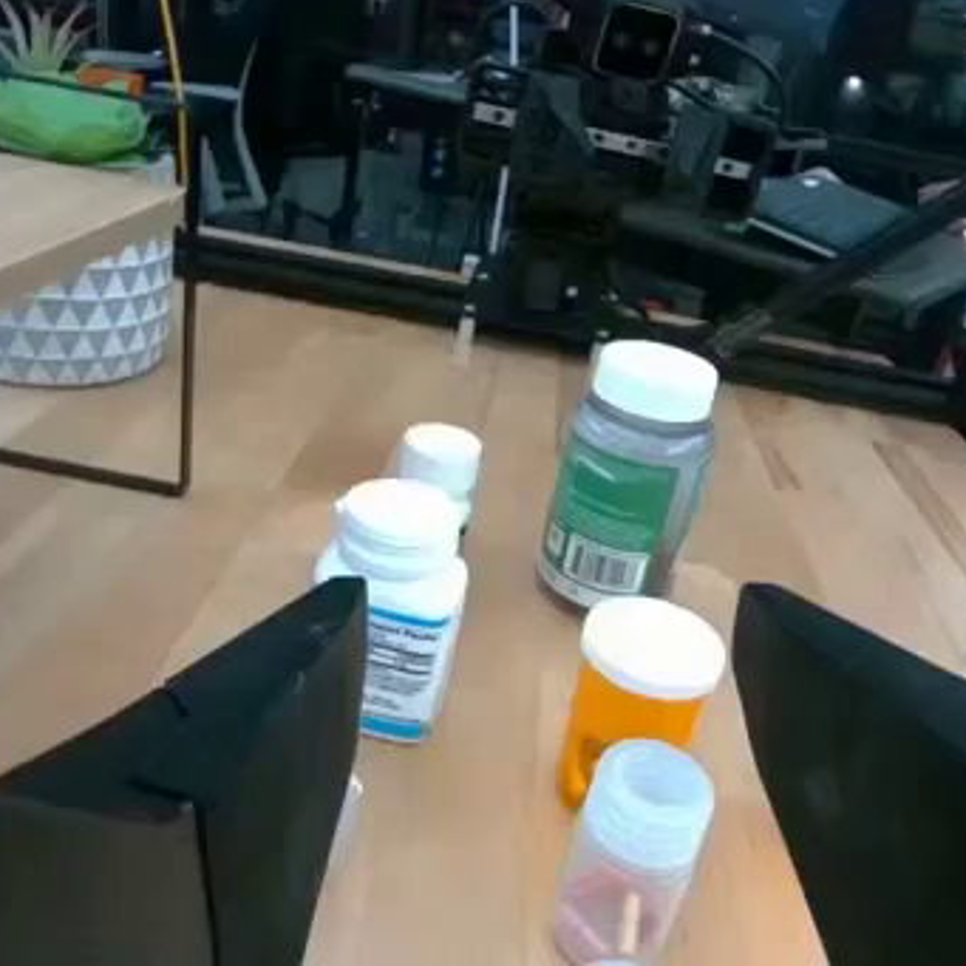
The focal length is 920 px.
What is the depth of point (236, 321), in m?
0.695
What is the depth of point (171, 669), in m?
0.349
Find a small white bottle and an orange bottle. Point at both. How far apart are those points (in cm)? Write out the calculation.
Small white bottle: pixel (392, 545), depth ≈ 30.0 cm
Orange bottle: pixel (655, 658), depth ≈ 29.0 cm
Gap across the image ≈ 9.1 cm
Depth gap = 30.0 − 29.0 = 1.0 cm
Straight-line distance = √(gap across the image² + depth gap²) = √(9.1² + 1.0²) = 9.2 cm
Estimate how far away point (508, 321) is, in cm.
73.5
